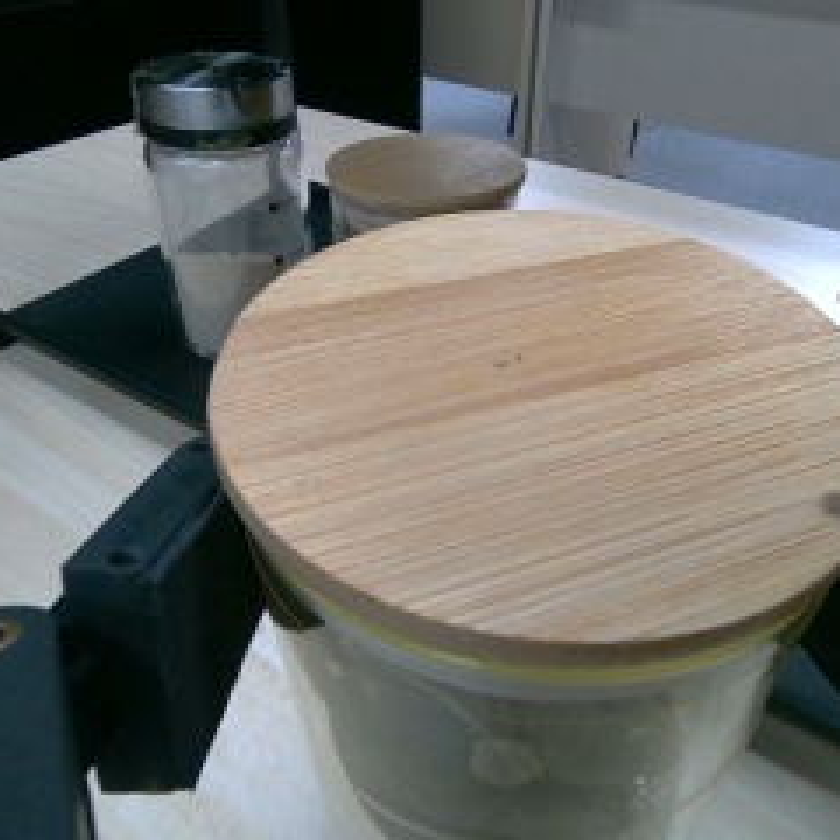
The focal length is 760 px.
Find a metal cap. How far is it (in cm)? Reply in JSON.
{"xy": [211, 96], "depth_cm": 27.5}
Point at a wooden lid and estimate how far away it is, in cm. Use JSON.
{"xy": [551, 425], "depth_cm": 6.9}
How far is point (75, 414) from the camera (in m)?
0.318
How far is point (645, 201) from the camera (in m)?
0.534
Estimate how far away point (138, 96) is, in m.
0.281
